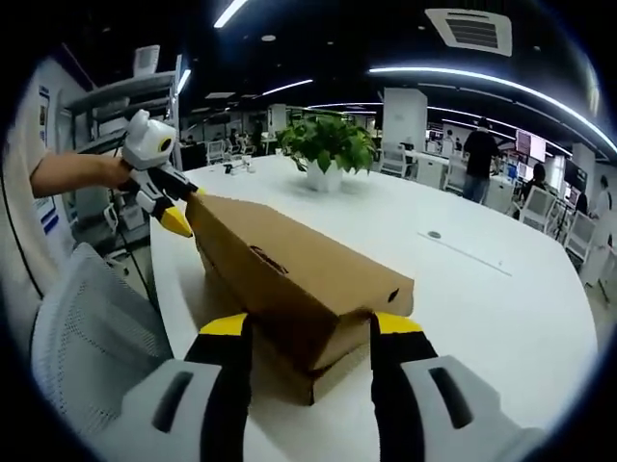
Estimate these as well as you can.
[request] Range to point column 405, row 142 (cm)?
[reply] It's roughly 471.6 cm from the lens.
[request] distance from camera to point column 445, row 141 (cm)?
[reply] About 404.1 cm.
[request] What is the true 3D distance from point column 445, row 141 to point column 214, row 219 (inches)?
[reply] Roughly 226.5 in in a straight line.
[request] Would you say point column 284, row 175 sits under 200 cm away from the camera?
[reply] Yes.
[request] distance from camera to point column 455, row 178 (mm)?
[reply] Maybe 2456 mm.
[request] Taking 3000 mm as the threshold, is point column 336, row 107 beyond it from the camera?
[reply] Yes.
